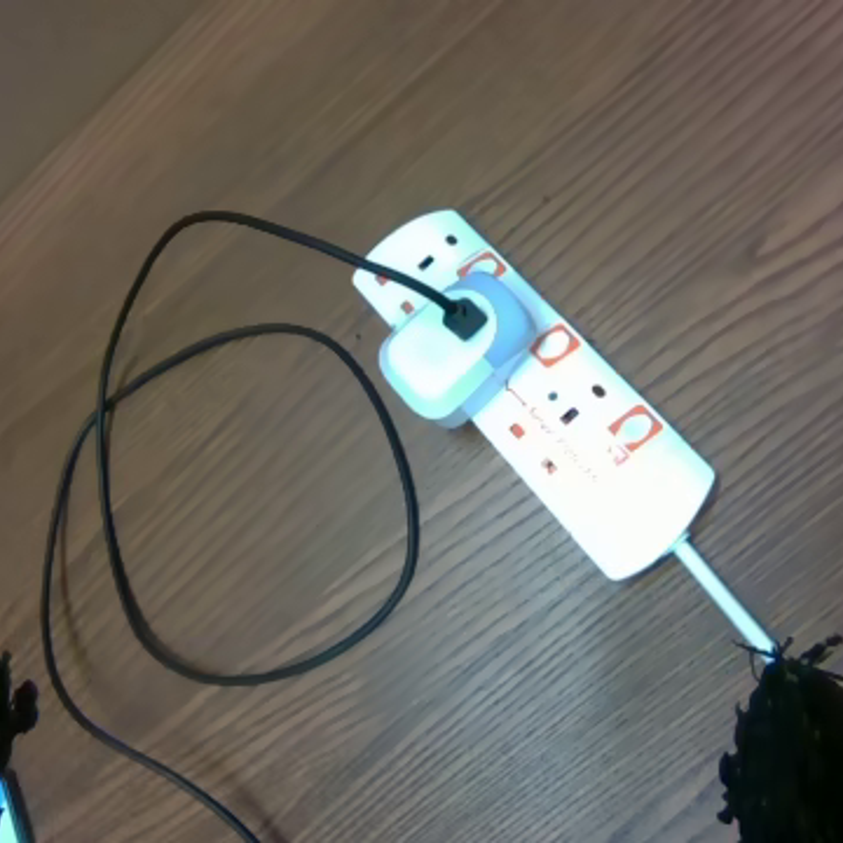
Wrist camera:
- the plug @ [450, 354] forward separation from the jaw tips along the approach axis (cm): 24.9
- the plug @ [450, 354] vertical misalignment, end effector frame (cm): down: 4.4
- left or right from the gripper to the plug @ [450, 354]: right
